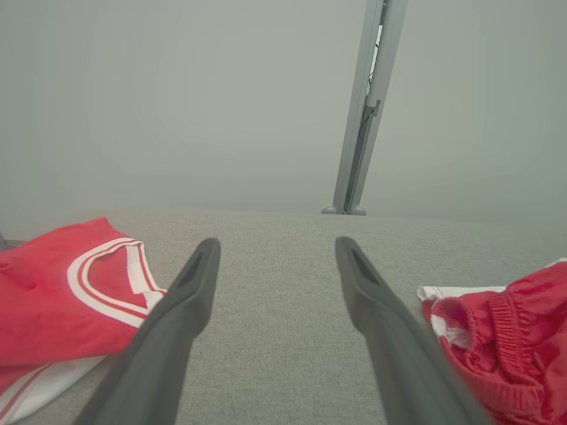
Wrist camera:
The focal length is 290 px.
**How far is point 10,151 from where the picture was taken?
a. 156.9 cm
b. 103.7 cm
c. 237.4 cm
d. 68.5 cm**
d

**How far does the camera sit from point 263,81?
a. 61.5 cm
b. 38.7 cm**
a

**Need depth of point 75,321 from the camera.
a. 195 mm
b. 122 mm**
a

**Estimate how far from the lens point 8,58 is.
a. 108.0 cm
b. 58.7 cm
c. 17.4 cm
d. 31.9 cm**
b

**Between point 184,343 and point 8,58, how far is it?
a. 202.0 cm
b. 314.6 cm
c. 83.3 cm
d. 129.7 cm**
c

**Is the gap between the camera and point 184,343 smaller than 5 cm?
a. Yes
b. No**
b

